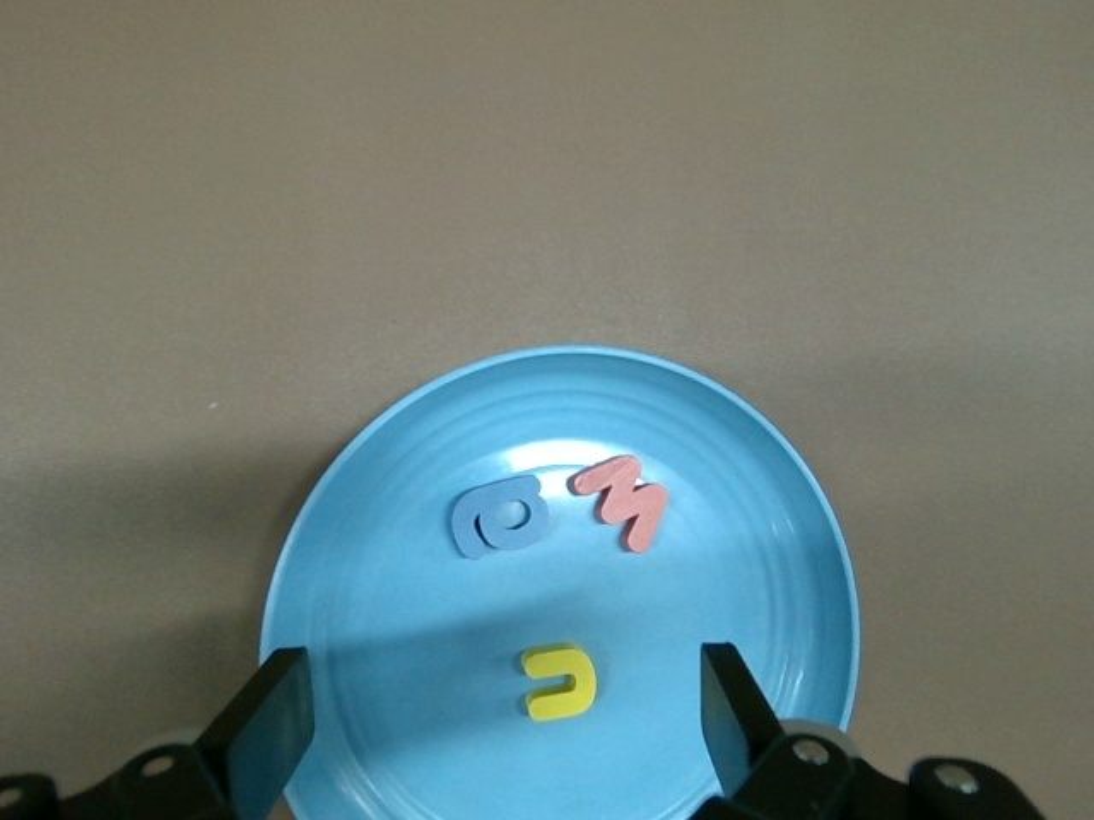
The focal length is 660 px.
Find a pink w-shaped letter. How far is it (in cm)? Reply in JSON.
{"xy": [624, 503], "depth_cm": 23.3}
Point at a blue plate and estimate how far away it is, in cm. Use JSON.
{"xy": [416, 631], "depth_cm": 22.2}
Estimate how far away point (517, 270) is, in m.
0.241
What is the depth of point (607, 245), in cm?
24.7
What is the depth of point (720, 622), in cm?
24.0
